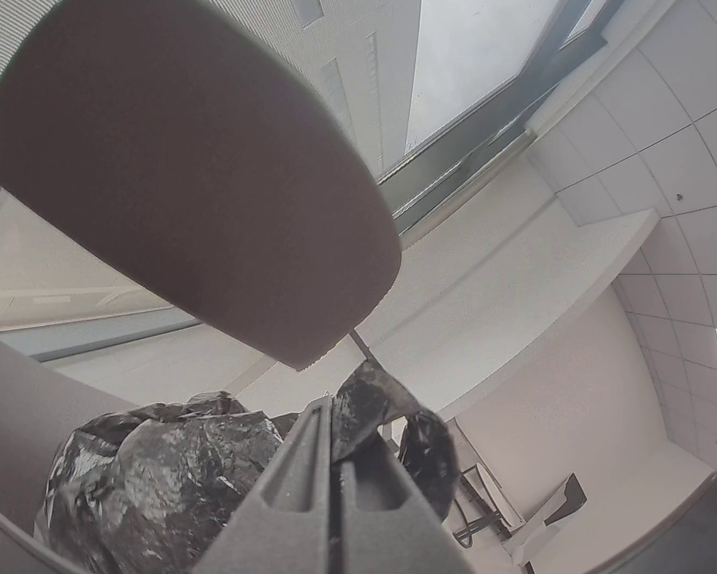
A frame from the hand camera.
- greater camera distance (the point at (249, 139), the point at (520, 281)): the point at (520, 281)
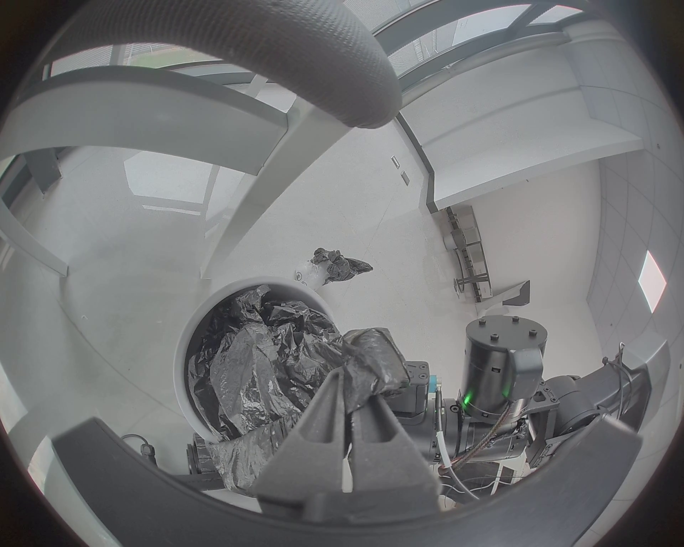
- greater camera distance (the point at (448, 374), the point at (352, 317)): the point at (448, 374)
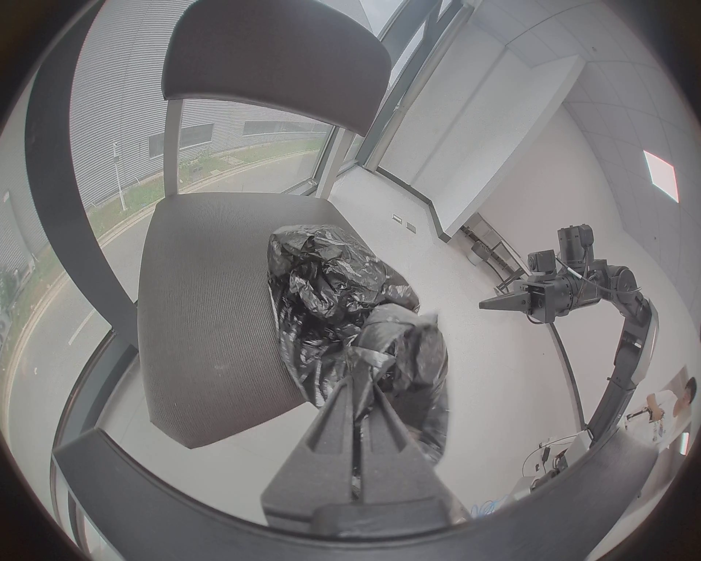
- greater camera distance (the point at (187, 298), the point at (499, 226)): the point at (499, 226)
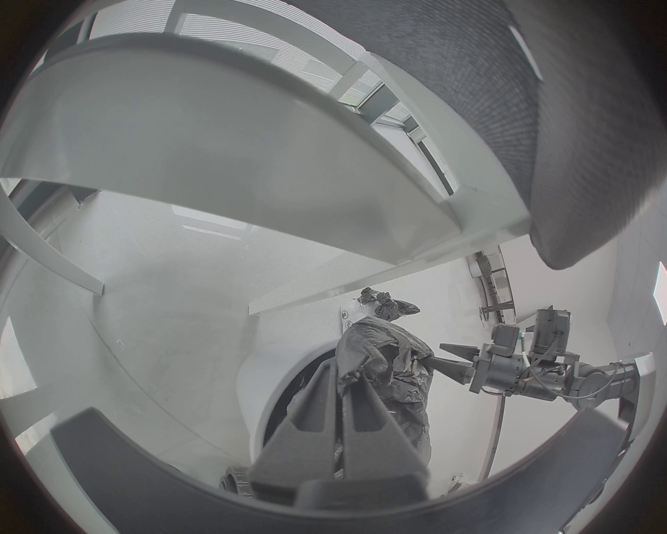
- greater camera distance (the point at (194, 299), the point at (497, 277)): the point at (497, 277)
